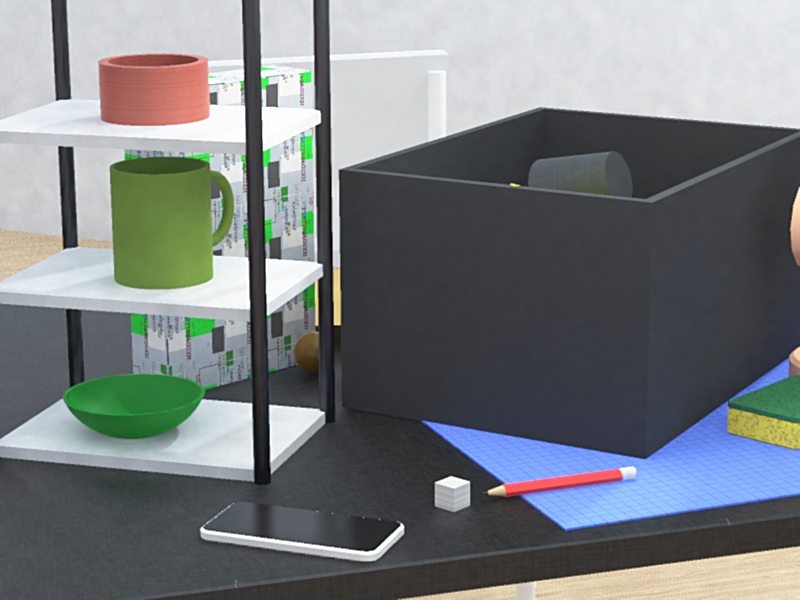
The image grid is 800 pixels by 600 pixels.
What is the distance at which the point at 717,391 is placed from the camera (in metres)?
1.81

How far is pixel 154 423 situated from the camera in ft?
5.53

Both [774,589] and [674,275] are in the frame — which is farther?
[774,589]

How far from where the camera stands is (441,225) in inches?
68.05

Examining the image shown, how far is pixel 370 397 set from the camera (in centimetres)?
180.6

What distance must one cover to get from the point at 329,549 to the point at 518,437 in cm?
31.4

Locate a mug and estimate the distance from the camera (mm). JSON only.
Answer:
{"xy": [165, 221], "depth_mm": 1650}

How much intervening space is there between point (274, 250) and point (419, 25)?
3.21m

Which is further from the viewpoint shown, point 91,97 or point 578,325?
point 91,97

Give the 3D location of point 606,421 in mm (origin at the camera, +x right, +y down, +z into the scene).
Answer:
(174, 103, 1689)

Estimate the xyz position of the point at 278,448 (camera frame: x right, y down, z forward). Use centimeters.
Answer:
(-10.2, 12.5, 168.5)

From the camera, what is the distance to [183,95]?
5.397ft

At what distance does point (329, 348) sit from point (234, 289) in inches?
5.45

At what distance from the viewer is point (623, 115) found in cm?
204.8

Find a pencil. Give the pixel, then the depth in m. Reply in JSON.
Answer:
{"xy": [564, 482], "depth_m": 1.604}

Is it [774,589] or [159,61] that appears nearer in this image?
[159,61]

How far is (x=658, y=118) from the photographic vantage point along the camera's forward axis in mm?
2028

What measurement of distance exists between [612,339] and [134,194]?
0.41 meters

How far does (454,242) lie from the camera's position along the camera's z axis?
172.6cm
